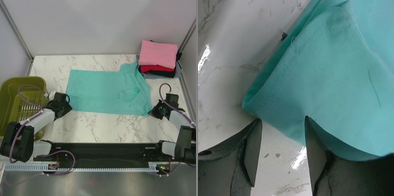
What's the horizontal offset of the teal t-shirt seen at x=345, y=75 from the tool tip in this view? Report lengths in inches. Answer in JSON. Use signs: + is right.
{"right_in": 2.5}

